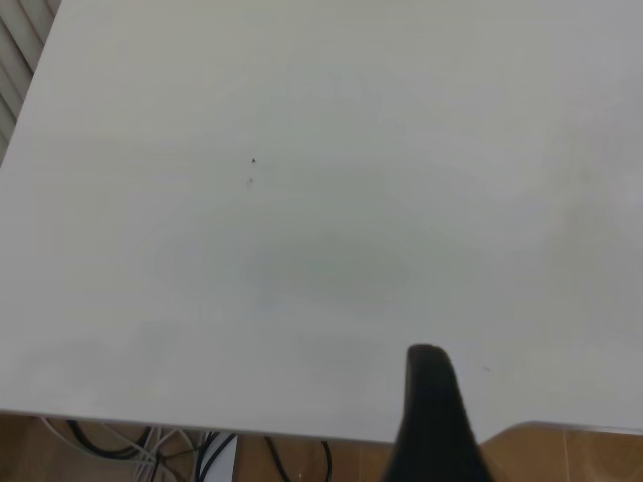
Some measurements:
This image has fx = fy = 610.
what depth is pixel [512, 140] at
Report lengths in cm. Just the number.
58.5
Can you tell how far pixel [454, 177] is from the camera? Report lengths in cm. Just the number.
56.5
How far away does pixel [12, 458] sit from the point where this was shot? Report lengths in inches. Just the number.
64.8
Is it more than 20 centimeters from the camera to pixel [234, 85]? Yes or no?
yes
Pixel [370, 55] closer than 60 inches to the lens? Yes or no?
yes
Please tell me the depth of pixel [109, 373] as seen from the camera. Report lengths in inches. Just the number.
18.9
